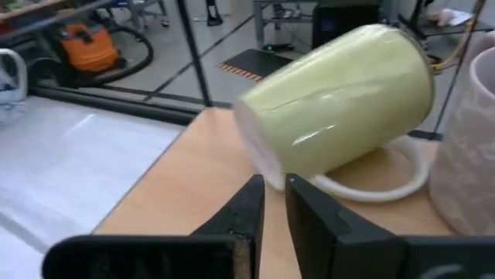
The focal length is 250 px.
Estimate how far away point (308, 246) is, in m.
0.076
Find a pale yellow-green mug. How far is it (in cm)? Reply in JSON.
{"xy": [339, 101], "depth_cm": 15.4}
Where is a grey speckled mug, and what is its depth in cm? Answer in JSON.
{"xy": [468, 147], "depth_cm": 12.6}
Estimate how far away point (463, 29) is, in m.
2.203
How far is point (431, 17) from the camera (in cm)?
233.5
